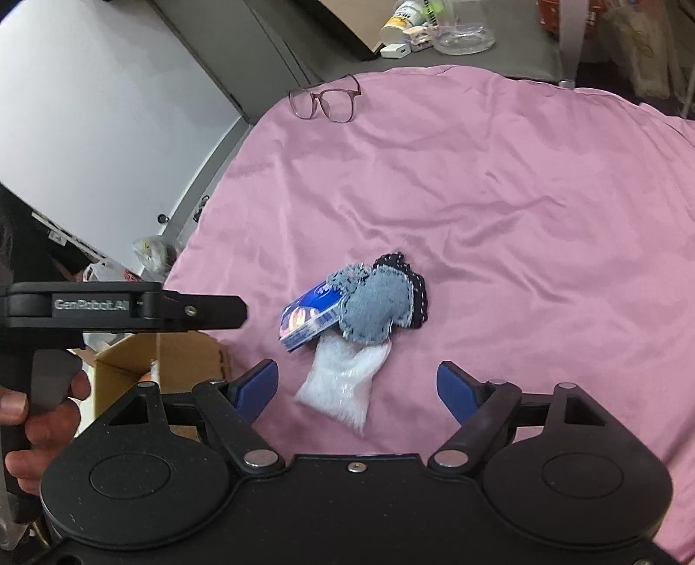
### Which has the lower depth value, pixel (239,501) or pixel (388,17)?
pixel (239,501)

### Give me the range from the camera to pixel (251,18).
about 82.1 centimeters

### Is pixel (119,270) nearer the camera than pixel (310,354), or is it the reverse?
pixel (310,354)

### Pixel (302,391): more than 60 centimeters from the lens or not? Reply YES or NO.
NO

